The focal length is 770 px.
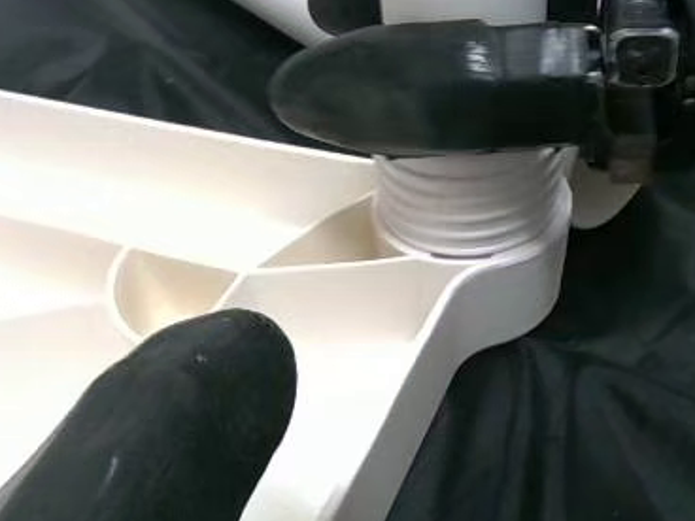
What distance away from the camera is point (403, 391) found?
16.7cm

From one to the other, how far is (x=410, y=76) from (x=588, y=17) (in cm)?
4.2

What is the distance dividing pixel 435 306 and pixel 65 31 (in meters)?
0.263

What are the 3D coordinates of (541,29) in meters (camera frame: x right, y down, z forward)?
(0.040, -0.048, 0.156)

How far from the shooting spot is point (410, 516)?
173 millimetres

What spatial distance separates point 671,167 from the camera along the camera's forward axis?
17.4 cm

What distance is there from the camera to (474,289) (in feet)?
0.628

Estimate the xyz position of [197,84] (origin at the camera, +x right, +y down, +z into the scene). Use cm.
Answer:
(-5.8, -7.0, 31.9)

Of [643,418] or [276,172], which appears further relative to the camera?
[276,172]

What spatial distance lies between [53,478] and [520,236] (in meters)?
0.148

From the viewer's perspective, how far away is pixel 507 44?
15.6 cm

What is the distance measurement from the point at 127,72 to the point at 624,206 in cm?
20.9

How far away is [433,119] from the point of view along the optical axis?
163 millimetres

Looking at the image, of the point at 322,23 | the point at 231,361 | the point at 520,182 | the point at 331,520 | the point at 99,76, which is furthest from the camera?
the point at 99,76

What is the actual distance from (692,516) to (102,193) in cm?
20.7

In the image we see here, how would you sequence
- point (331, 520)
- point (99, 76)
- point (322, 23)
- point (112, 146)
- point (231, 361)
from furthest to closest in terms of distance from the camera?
1. point (99, 76)
2. point (112, 146)
3. point (322, 23)
4. point (331, 520)
5. point (231, 361)

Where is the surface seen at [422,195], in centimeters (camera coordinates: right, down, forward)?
(1.9, -1.6, 19.2)

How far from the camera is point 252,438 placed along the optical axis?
3.38 inches

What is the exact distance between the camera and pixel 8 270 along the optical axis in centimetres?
24.8

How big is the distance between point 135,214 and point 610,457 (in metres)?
0.166

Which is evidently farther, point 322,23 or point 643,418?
point 322,23

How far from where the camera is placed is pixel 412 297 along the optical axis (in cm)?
19.9
